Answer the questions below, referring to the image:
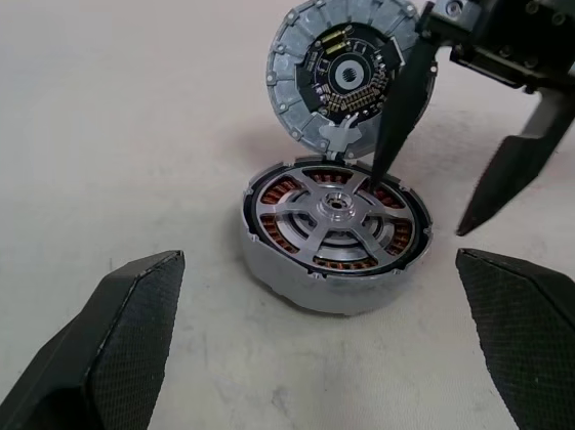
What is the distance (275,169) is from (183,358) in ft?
0.344

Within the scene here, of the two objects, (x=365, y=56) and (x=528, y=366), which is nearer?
(x=528, y=366)

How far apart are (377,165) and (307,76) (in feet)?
0.197

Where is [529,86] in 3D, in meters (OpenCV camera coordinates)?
(0.106, -0.057, 0.179)

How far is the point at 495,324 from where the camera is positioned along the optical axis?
0.087 meters

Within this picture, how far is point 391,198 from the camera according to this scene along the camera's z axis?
0.212 meters

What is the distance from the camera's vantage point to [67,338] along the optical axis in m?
0.061

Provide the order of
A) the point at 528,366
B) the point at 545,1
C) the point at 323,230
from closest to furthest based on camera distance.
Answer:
the point at 528,366
the point at 545,1
the point at 323,230

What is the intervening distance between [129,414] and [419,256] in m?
0.149

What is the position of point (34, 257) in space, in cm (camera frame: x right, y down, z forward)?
(-13.0, 2.2, 19.9)

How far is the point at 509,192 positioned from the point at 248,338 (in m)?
0.133

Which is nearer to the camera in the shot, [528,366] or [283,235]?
[528,366]

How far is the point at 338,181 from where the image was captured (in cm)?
21.7

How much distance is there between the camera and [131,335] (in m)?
0.068

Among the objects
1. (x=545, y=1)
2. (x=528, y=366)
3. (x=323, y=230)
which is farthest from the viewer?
(x=323, y=230)

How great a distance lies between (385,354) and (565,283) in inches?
4.84

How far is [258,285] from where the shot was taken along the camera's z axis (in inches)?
8.20

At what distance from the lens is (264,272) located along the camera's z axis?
191mm

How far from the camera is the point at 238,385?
0.167 meters

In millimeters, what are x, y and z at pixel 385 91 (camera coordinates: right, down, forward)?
(50, -63, 208)

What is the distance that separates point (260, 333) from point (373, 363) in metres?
0.053

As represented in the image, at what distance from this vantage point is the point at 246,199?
20.2 cm
